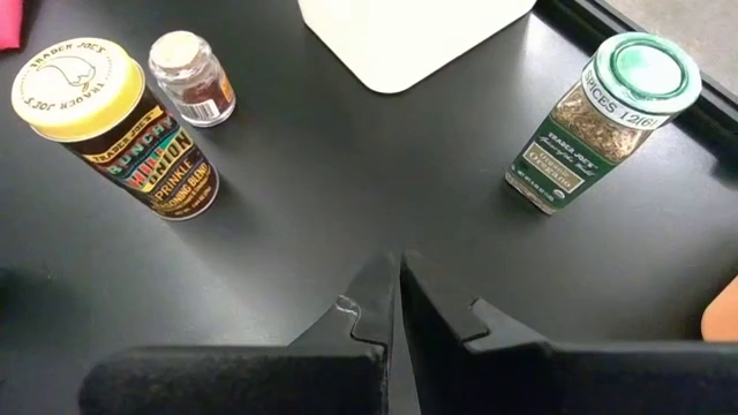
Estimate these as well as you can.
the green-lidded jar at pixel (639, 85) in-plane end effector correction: right by 104 millimeters, up by 48 millimeters
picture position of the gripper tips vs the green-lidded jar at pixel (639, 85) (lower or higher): lower
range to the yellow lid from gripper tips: 153 millimeters
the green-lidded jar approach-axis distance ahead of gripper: 68 millimeters
